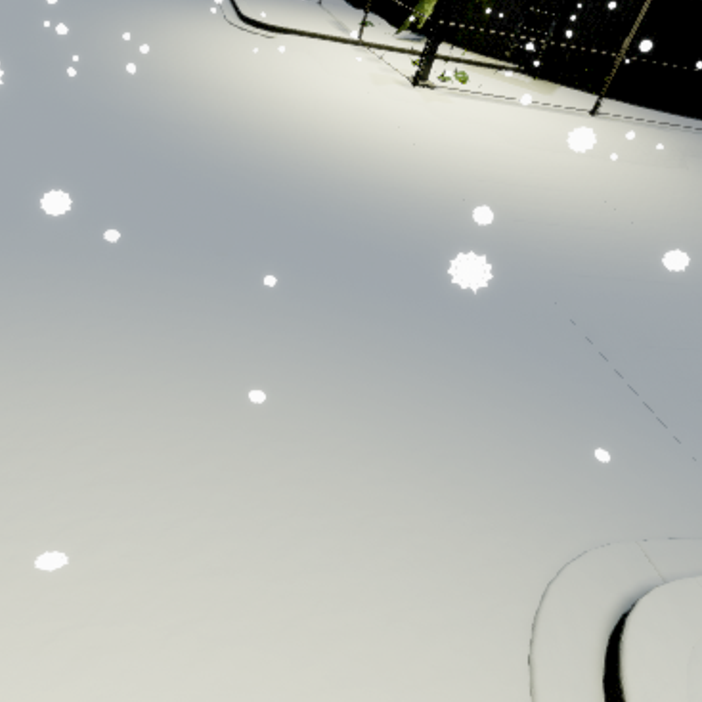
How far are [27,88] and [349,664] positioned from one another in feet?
30.1

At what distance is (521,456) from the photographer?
17.8ft

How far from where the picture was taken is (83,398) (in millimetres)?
4443

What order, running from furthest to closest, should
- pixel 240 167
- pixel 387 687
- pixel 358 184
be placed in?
1. pixel 358 184
2. pixel 240 167
3. pixel 387 687

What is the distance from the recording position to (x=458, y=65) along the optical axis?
17.1m

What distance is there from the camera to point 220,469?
4.37 metres

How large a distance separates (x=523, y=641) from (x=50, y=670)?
270 cm

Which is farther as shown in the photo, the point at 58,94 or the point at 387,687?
the point at 58,94

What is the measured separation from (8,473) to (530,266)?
659cm

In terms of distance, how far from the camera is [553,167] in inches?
470

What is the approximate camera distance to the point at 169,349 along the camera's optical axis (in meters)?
5.13

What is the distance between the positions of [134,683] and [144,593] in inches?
17.9

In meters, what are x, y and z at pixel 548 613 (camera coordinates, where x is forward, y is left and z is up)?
(4.27, -1.17, -1.57)

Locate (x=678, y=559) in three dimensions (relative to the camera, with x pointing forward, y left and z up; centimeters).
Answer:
(497, -225, -141)

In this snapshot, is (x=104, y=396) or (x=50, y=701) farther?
(x=104, y=396)

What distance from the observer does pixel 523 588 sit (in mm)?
4430

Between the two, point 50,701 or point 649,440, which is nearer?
point 50,701

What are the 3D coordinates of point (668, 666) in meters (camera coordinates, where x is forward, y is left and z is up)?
(3.99, -1.71, -1.70)

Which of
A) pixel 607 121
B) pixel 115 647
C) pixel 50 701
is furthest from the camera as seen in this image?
pixel 607 121

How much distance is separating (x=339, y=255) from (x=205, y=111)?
15.0ft

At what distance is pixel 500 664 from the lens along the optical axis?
3.98 meters

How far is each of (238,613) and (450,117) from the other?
1162 centimetres

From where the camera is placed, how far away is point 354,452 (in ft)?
16.0
